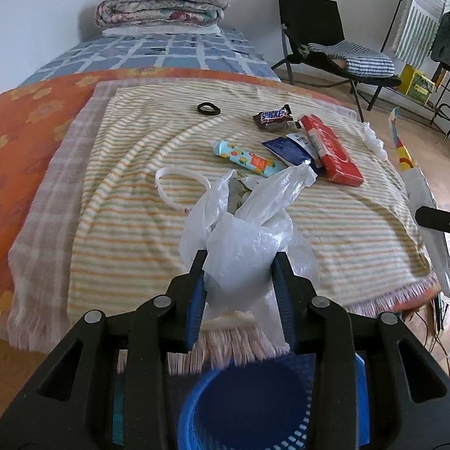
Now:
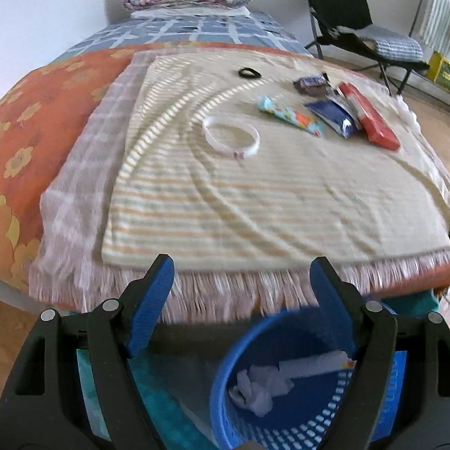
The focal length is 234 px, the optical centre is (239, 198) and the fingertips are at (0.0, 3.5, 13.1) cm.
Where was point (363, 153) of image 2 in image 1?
[322, 195]
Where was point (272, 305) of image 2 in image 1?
[221, 359]
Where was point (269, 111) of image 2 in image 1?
[224, 156]
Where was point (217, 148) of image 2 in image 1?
[169, 204]
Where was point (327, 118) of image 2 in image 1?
[285, 159]
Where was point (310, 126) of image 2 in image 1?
[267, 170]
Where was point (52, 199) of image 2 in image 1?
[19, 255]
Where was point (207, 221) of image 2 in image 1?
[158, 281]
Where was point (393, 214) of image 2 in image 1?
[350, 260]
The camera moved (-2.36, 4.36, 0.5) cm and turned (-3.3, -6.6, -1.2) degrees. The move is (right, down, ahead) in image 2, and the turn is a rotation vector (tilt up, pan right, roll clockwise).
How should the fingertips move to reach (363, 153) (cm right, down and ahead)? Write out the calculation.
Same point in image 1: (322, 195)
Lens distortion: too large to triangulate
Estimated depth ≈ 28.8 cm
Right of the camera ≈ 17.2 cm
Down from the camera ≈ -6.3 cm
From the fingertips = (right, down, depth) - fingertips = (17.2, -6.3, 28.8) - (0.0, 3.5, 13.1) = (17.2, -9.8, 15.7) cm
If I closed now, would that point be between the fingertips? no
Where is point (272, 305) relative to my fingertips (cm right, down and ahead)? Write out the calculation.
Same point in image 1: (221, 359)
Lens distortion: too large to triangulate
Estimated depth ≈ 16.4 cm
Right of the camera ≈ 2.5 cm
Down from the camera ≈ 8.2 cm
From the fingertips = (right, down, depth) - fingertips = (2.5, 8.2, 16.4) - (0.0, 3.5, 13.1) = (2.5, 4.7, 3.3) cm
If I closed now, would that point be between the fingertips? no
